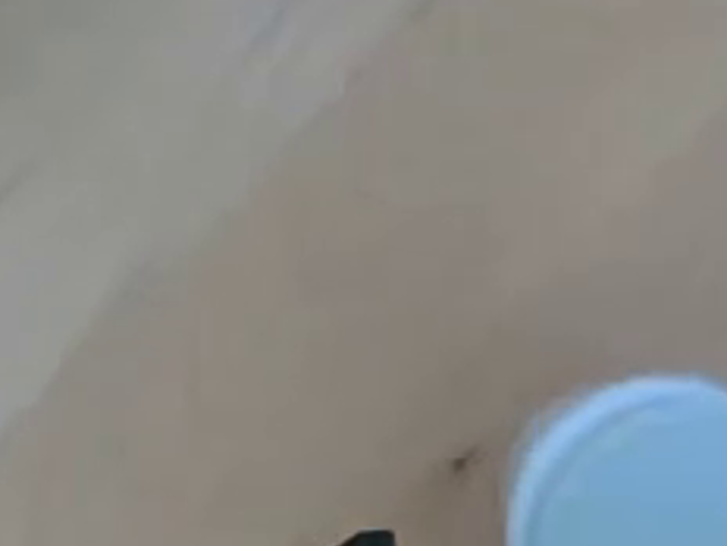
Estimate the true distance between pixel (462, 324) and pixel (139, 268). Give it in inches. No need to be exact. approx. 2 in
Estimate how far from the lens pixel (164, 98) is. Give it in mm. approx. 187 mm
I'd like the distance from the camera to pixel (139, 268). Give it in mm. approx. 184 mm
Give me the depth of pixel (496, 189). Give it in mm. approx. 179 mm
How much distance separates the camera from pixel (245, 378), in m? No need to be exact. approx. 0.18 m
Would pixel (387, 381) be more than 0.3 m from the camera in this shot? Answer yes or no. no
